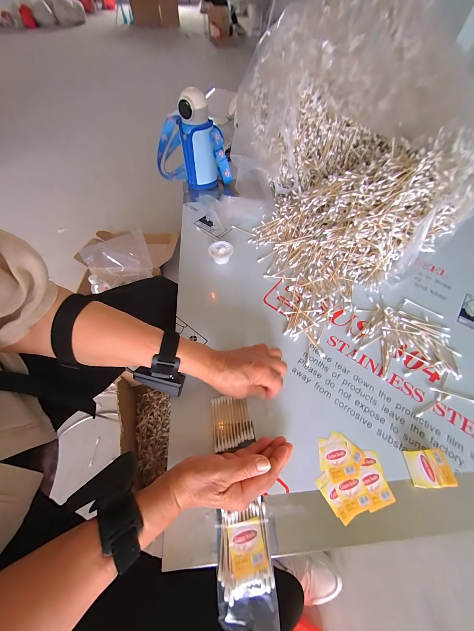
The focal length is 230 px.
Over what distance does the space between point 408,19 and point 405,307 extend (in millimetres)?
576

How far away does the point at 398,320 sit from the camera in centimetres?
43.3

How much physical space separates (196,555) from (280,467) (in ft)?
0.455

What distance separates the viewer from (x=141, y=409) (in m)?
0.747

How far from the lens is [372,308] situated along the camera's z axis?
453 mm

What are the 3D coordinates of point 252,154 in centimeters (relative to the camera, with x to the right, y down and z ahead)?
(3.9, -41.0, 57.5)

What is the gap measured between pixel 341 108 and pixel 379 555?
3.683 ft

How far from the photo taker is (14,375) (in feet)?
0.932

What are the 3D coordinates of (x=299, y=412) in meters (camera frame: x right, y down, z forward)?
(0.097, 0.150, 0.352)

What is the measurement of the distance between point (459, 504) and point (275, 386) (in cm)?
27.4

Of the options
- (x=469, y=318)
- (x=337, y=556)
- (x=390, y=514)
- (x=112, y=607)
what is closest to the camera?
(x=112, y=607)

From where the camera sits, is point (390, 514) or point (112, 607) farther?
point (390, 514)

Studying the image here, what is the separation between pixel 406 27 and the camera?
0.458 meters

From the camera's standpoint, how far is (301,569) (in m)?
0.514

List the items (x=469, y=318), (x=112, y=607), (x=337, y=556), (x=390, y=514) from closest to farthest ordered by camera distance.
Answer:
(x=112, y=607)
(x=390, y=514)
(x=469, y=318)
(x=337, y=556)

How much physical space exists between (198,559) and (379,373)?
1.187ft

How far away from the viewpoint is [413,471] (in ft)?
0.991

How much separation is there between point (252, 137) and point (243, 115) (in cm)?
8.8

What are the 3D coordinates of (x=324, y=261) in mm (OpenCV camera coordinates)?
(198, -122, 510)

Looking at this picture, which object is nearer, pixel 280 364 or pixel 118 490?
pixel 118 490

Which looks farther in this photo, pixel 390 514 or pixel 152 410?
pixel 152 410

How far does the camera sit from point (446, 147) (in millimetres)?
389

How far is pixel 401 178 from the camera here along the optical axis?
407 millimetres
